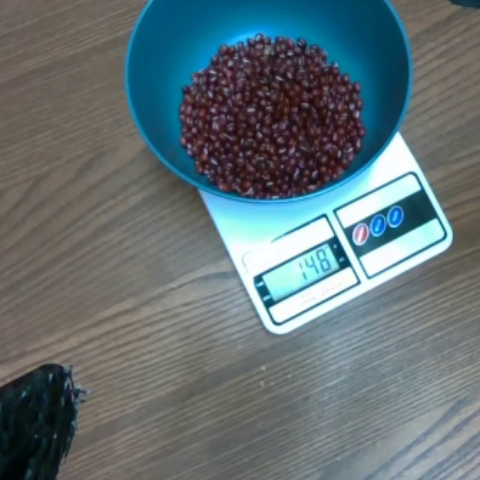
The arm brings its fingertips to the blue bowl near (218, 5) by translating the gripper 5.6cm to the left, 6.9cm up and 27.9cm forward.
The separation between the fingertips and the small white rectangular scale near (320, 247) measures 24.0cm.
